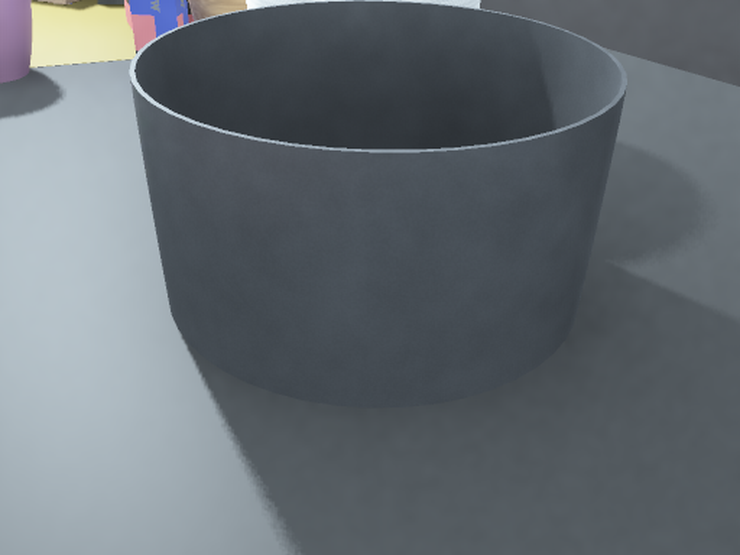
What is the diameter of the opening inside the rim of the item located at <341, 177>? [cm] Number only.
16.9
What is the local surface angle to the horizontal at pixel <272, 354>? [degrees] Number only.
87
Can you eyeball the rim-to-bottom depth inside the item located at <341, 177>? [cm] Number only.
8.9
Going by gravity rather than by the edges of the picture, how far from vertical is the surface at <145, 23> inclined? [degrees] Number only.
0
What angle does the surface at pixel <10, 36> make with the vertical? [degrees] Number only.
10
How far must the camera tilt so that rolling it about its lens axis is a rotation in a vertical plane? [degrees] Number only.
31
